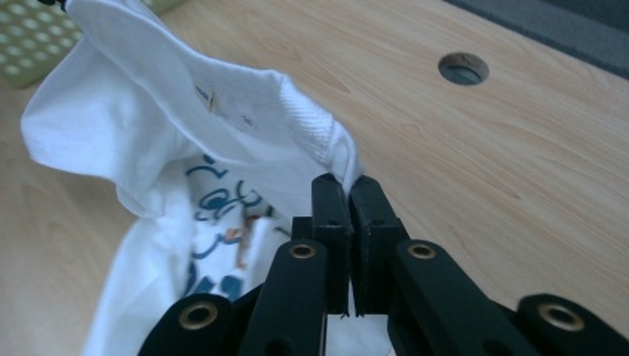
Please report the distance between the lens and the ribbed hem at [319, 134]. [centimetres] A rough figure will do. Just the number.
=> 11
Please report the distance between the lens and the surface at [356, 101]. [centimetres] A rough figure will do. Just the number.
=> 31
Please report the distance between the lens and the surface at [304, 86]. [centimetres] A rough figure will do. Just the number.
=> 33
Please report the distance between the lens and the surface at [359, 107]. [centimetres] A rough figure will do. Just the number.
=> 31
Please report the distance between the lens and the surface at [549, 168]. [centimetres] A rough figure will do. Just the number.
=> 26
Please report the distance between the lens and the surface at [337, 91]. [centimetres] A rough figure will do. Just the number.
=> 32
